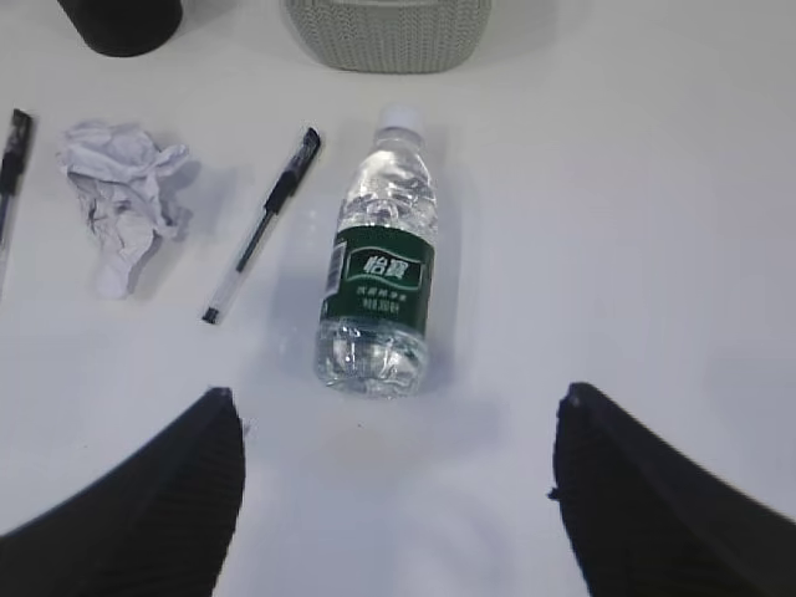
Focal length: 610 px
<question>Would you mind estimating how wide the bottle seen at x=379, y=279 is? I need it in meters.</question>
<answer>Approx. 0.058 m</answer>
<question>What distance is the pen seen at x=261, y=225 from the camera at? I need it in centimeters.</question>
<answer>Approx. 39.9 cm</answer>
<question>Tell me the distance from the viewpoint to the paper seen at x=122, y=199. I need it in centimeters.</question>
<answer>Approx. 36.5 cm</answer>
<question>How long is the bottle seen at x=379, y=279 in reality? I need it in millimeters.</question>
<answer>Approx. 167 mm</answer>
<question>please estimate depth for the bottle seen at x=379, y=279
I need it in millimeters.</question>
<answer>Approx. 324 mm</answer>
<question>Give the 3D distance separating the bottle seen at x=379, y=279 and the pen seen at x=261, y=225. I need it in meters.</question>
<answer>Approx. 0.115 m</answer>
